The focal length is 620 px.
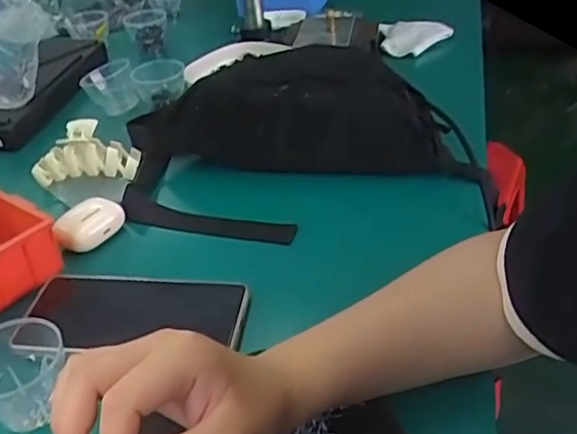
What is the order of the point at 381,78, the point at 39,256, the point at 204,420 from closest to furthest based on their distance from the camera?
the point at 204,420, the point at 39,256, the point at 381,78

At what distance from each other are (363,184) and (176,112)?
0.205 metres

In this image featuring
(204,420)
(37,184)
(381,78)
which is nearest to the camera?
(204,420)

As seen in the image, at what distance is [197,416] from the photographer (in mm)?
280

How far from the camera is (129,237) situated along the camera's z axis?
0.565 meters

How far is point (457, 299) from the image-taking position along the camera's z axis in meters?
0.404

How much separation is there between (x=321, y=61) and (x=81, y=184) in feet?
1.005

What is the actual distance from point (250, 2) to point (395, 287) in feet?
2.244

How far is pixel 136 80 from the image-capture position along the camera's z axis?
728 millimetres

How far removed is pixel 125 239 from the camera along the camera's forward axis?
0.564 meters

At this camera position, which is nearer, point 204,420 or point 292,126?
point 204,420

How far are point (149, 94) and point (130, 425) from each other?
546 millimetres

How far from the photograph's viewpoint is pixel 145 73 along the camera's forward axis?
730mm

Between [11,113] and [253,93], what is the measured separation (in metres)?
0.306

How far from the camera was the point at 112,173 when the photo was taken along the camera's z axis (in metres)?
0.627

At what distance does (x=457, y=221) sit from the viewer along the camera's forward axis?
0.578 meters

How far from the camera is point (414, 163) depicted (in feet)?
1.940

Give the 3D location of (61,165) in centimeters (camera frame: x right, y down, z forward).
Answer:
(-22.8, -5.2, 61.8)

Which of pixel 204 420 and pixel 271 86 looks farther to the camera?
pixel 271 86

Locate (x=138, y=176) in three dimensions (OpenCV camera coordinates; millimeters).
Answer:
(-166, -45, 685)

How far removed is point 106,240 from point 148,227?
39mm

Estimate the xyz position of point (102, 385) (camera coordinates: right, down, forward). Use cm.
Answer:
(-8.3, 7.6, 27.6)

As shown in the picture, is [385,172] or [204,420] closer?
[204,420]
